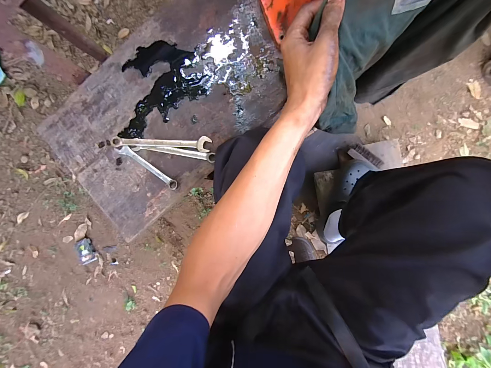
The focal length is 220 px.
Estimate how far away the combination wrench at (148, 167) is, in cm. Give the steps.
Opposite edges: (118, 146), (177, 187)
Actual size parallel to the image plane ≈ 13.5 cm
Size in pixels = √((177 − 118)² + (187 − 146)²) = 72 px
Distance = focal length × actual size ÷ size in pixels = 220 × 13.5 ÷ 72 = 41.2 cm
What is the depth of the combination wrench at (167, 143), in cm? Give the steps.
Opposite edges: (110, 142), (212, 142)
Actual size parallel to the image plane ≈ 18.7 cm
Size in pixels = 212 − 110 = 102 px
Distance = focal length × actual size ÷ size in pixels = 220 × 18.7 ÷ 102 = 40.3 cm
